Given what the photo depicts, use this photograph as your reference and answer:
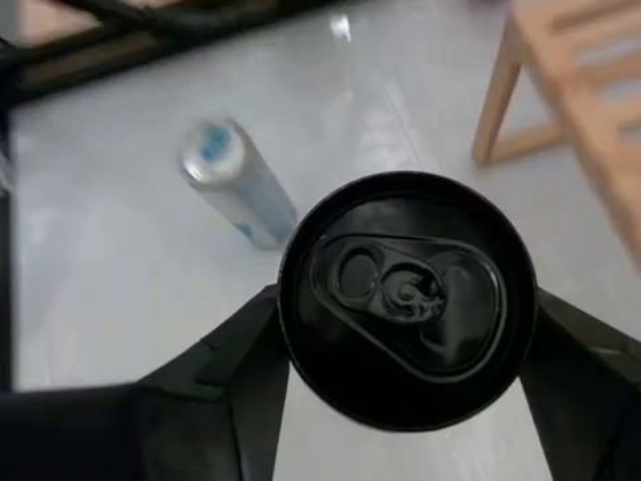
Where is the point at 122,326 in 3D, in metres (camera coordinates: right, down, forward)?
(-0.182, 0.080, 0.416)

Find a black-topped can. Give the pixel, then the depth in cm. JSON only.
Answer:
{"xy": [401, 297], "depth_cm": 9.0}

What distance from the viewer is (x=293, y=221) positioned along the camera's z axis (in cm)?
39.6

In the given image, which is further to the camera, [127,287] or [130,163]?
[130,163]

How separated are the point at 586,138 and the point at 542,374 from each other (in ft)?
0.609

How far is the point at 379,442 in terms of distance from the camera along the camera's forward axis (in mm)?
339

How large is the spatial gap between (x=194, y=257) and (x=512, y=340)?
0.377 meters

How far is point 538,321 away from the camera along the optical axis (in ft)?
0.282

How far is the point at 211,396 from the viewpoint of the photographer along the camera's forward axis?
0.204 feet

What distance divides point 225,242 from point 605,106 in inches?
12.95

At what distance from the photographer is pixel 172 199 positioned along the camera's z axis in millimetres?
455

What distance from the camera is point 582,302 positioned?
1.129 feet

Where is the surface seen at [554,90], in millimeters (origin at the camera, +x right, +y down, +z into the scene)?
(133, -86, 234)

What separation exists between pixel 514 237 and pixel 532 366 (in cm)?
2.8

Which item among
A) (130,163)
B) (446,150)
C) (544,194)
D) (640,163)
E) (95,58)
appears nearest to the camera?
(640,163)

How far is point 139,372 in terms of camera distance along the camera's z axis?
0.397 meters

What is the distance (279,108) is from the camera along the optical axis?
0.470 metres

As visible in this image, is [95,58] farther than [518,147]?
Yes
